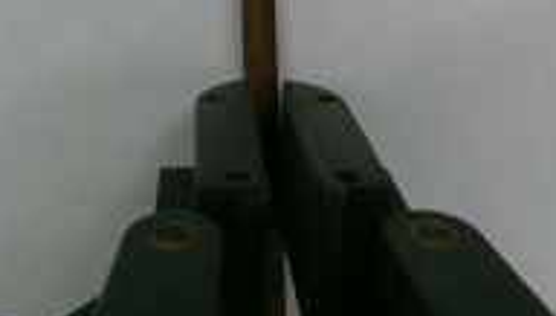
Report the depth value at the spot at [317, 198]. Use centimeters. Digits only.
7.7

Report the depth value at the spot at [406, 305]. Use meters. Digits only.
0.064

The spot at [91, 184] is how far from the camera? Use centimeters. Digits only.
10.8

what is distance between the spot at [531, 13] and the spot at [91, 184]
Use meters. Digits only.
0.084

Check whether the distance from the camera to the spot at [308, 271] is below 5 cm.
No.

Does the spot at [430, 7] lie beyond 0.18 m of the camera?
No.

